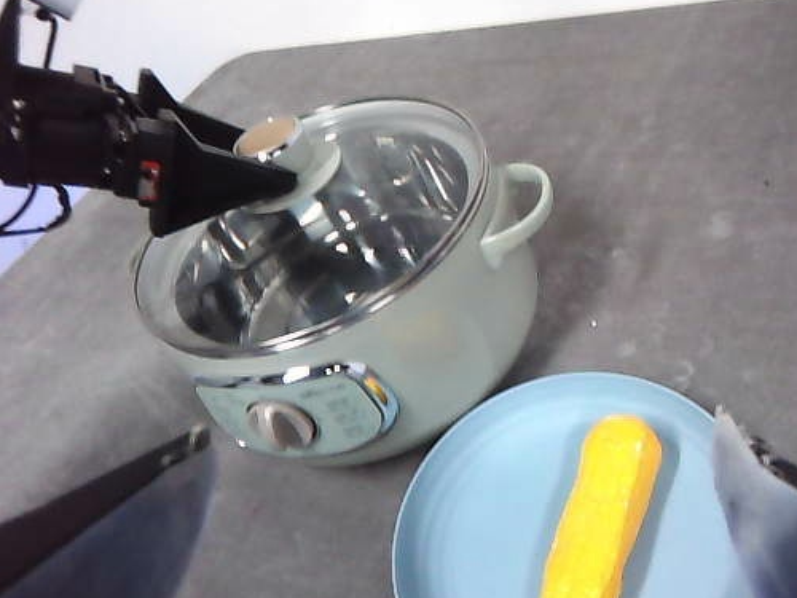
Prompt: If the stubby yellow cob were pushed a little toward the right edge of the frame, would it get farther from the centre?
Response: Yes

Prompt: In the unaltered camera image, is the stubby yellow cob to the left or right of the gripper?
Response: Right

